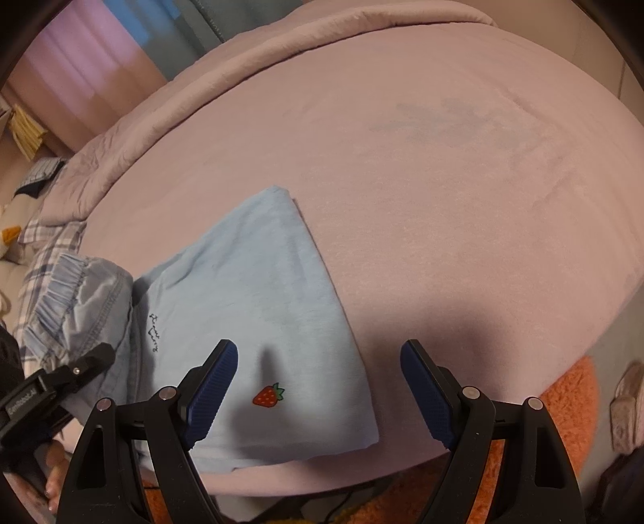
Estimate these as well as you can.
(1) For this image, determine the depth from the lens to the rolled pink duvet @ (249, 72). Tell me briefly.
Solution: Roughly 43.1 cm from the viewpoint.
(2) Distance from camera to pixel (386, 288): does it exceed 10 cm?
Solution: Yep
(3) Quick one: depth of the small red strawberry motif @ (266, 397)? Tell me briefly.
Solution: 13.0 cm.
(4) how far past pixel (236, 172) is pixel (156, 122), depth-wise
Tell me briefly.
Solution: Roughly 22.3 cm.
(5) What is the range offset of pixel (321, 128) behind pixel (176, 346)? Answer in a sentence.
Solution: Pixel (321, 128) sits 6.0 cm further back.
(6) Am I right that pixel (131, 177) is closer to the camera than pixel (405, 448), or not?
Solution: Nope
